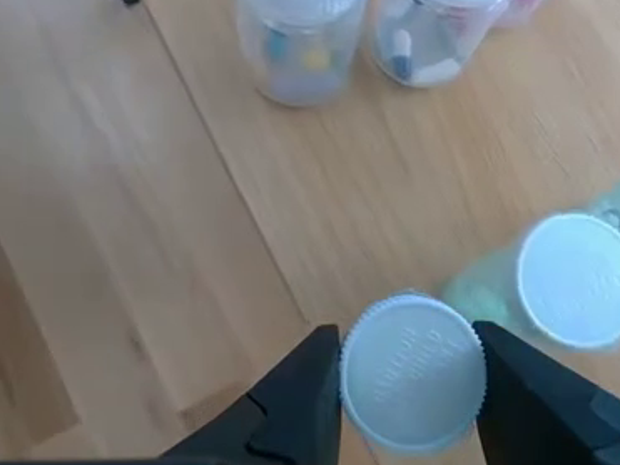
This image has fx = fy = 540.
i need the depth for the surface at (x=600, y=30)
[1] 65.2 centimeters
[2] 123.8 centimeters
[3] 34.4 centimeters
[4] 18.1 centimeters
[4] 18.1 centimeters
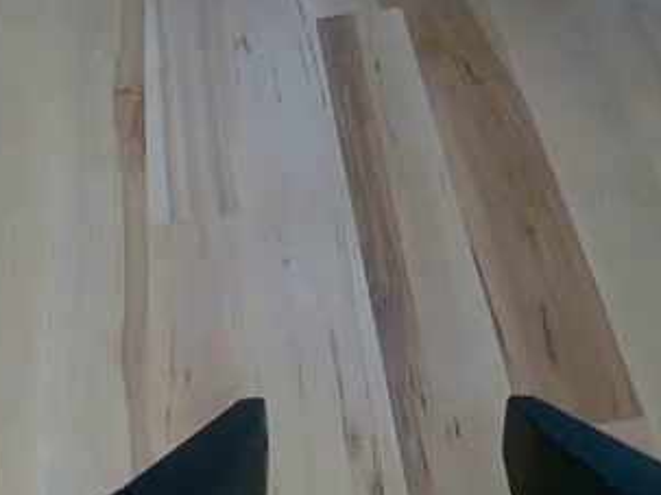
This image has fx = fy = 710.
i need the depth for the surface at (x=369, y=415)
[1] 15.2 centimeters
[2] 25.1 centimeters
[2] 25.1 centimeters
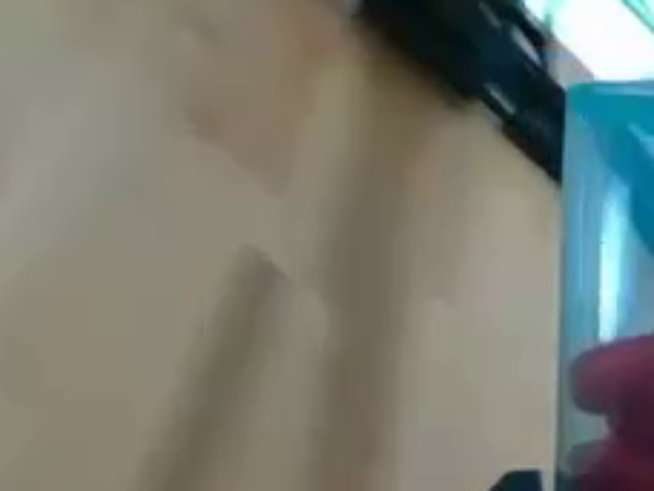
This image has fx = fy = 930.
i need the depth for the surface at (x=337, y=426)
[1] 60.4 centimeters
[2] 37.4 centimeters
[2] 37.4 centimeters
